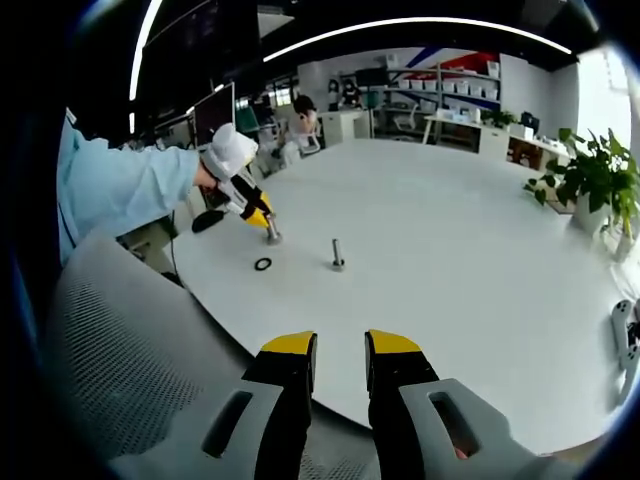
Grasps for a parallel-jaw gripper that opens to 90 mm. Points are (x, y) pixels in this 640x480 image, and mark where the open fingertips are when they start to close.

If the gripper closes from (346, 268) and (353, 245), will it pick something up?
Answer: No

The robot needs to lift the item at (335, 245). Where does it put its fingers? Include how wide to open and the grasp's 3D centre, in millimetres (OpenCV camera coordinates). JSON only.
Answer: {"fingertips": [[326, 251], [350, 258]], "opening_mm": 44, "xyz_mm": [6, 27, 344]}

